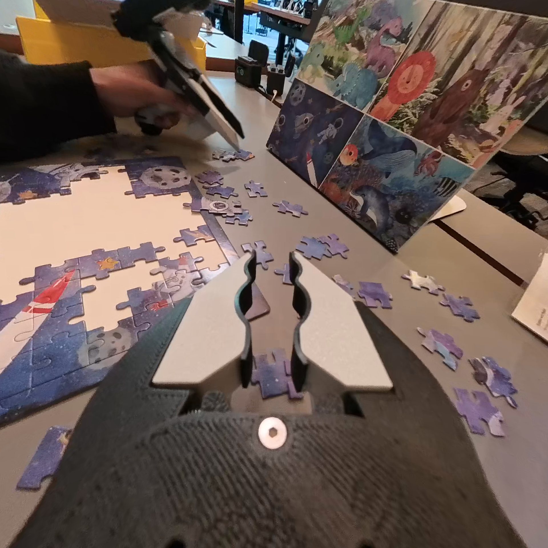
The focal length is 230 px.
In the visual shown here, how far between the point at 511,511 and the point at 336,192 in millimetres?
338

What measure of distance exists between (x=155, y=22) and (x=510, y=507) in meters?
0.559

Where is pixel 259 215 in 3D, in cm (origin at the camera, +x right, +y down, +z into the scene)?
(-1.8, -7.6, 30.0)

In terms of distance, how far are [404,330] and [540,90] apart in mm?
238

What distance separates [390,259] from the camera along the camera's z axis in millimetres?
287

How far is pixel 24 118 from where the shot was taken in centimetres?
26.6

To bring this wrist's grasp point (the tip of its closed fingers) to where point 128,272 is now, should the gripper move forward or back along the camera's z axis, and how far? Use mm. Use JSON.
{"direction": "forward", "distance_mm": 61}

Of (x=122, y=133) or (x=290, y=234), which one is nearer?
(x=290, y=234)

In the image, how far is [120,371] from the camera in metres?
0.066

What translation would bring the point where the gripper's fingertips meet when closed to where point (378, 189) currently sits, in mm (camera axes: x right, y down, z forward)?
(136, -95, 145)

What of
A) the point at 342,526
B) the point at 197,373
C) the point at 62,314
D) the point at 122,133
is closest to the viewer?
the point at 342,526

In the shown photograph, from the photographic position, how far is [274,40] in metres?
4.440

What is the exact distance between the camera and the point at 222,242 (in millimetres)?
257

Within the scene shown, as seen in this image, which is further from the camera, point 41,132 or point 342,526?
point 41,132

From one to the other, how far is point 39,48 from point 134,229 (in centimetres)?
39.4

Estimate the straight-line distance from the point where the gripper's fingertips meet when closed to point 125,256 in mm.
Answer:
161

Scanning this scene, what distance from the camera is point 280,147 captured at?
1.316ft

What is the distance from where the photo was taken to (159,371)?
6.7 centimetres

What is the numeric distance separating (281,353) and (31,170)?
369 mm

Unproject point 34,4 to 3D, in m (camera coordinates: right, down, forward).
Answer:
(-0.451, -0.507, 0.434)

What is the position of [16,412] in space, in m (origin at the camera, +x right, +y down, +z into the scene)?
(-0.156, 0.083, 0.139)

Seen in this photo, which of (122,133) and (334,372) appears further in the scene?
(122,133)

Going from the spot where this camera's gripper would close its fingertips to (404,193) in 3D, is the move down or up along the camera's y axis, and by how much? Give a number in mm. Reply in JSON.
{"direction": "up", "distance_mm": 83}

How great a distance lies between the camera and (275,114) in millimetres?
552

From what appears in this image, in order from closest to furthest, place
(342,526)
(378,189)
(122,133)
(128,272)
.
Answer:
1. (342,526)
2. (128,272)
3. (378,189)
4. (122,133)

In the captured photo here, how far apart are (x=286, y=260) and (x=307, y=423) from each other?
0.695ft

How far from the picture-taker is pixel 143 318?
0.617ft
